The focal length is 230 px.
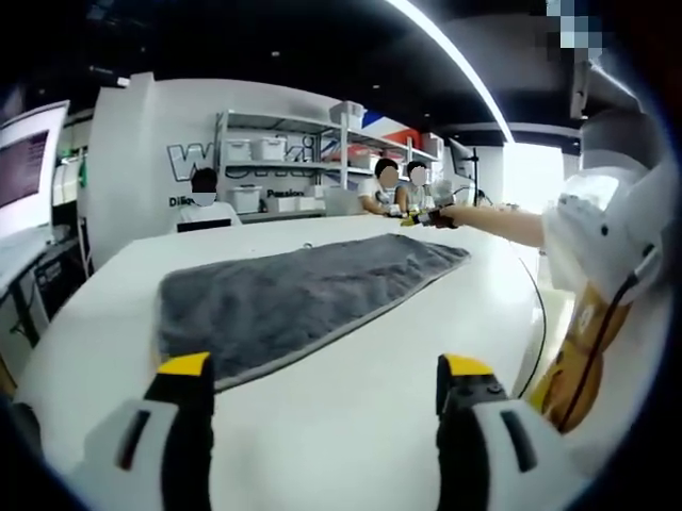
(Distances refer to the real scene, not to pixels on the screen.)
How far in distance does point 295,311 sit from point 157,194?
2629 millimetres

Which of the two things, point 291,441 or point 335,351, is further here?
point 335,351

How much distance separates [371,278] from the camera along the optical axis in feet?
1.244

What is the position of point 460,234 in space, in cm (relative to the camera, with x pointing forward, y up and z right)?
(99.6, 11.3, 61.3)

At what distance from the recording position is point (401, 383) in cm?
16.7

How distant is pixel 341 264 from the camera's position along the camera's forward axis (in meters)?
0.447

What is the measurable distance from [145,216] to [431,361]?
9.197 feet

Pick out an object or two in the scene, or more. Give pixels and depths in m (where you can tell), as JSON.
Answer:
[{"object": "white sleeve", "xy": [558, 236]}, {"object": "towel", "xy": [304, 293], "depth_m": 0.317}, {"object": "white table", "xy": [352, 426], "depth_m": 0.126}]

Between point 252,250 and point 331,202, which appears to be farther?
point 331,202

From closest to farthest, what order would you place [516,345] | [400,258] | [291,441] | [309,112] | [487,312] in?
1. [291,441]
2. [516,345]
3. [487,312]
4. [400,258]
5. [309,112]

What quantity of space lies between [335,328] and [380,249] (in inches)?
14.27

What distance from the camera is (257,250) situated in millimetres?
607

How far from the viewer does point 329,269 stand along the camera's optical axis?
0.417 meters

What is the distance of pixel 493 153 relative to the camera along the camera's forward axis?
13.675 ft

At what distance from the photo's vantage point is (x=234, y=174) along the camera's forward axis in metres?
2.358

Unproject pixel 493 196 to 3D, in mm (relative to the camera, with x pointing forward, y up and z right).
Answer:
(4278, 1458, 3733)

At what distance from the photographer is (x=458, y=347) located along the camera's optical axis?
8.19 inches

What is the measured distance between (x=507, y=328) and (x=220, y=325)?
0.363 metres
